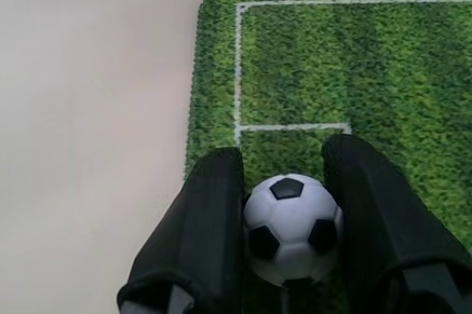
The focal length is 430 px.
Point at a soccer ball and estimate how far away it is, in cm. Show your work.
Location: (292, 216)
Opposite edges: (287, 175), (300, 279)
Apparent size = √((300 − 287)² + (279 − 175)²) = 105 px
Physical size ≈ 1.9 cm
Depth = focal length × physical size ÷ apparent size = 430 × 1.9 ÷ 105 = 7.8 cm
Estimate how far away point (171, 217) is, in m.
0.07
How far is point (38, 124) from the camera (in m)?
0.12
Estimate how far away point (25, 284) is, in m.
0.10
